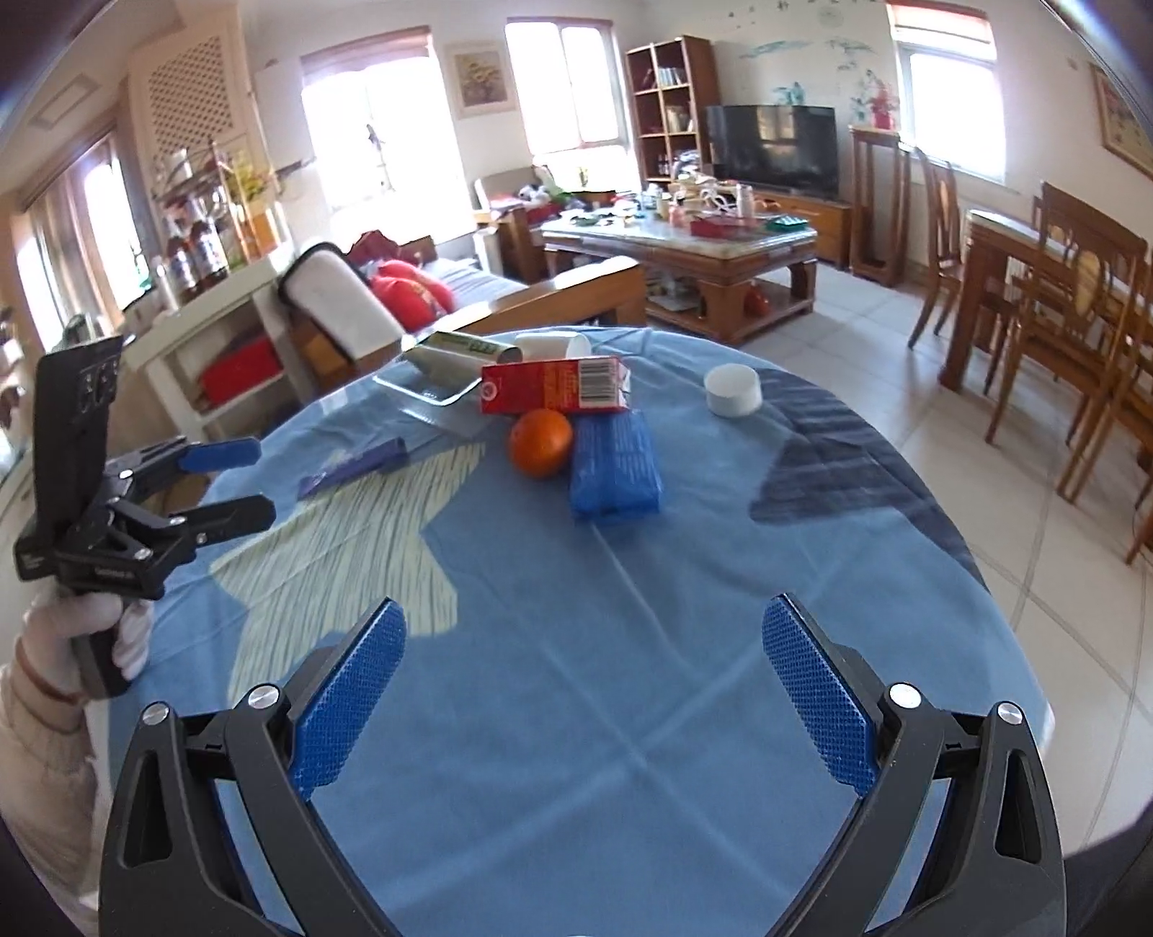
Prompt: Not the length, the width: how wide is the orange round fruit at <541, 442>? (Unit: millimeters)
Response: approx. 38 mm

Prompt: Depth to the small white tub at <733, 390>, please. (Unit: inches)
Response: approx. 10.3 in

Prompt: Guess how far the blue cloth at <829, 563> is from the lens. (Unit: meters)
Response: approx. 0.179 m

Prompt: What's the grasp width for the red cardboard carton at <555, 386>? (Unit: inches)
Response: approx. 1.2 in

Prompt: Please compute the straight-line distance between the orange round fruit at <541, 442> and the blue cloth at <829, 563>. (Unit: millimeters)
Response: approx. 163 mm

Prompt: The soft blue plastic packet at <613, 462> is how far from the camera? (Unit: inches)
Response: approx. 9.0 in

